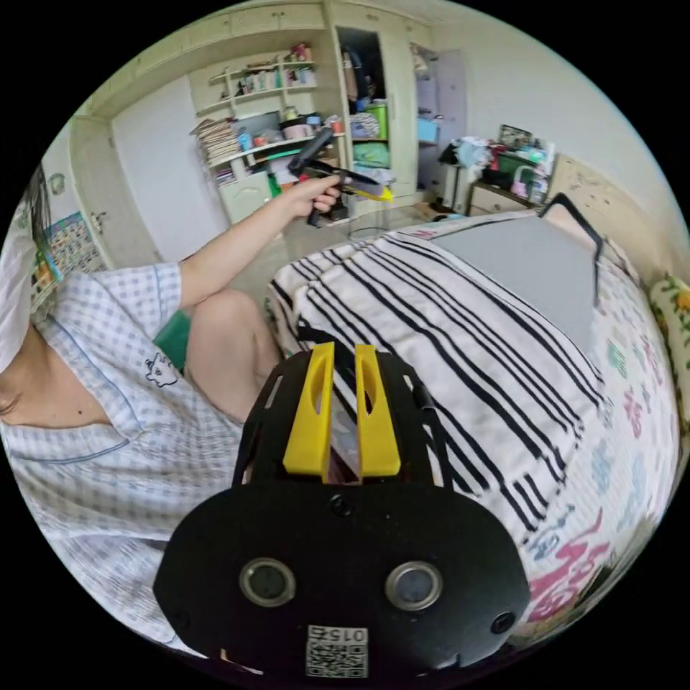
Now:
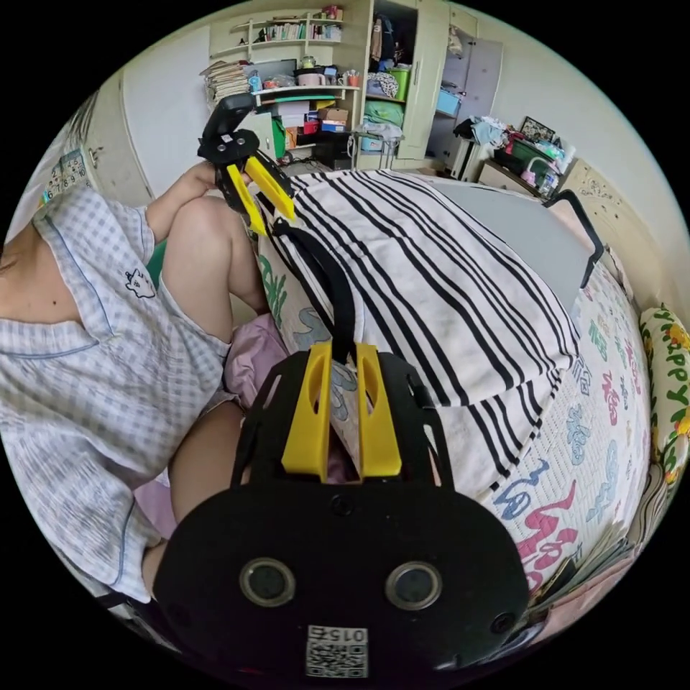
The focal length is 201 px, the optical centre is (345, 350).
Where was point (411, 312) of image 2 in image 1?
[449, 418]
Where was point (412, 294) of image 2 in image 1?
[447, 396]
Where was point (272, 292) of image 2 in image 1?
hidden
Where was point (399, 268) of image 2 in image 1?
[431, 370]
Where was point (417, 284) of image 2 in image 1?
[451, 385]
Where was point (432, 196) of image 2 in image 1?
[445, 263]
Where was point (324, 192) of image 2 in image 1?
[341, 281]
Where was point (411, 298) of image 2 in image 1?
[448, 403]
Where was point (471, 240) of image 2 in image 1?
[491, 309]
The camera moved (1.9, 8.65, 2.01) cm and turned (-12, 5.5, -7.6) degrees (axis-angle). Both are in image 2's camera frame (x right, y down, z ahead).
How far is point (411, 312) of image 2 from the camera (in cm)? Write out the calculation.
Match in image 1: (449, 418)
Lens distortion: too large to triangulate
Estimated depth ≈ 20.7 cm
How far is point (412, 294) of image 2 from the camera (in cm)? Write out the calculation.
Match in image 1: (447, 396)
Lens distortion: too large to triangulate
Estimated depth ≈ 21.7 cm
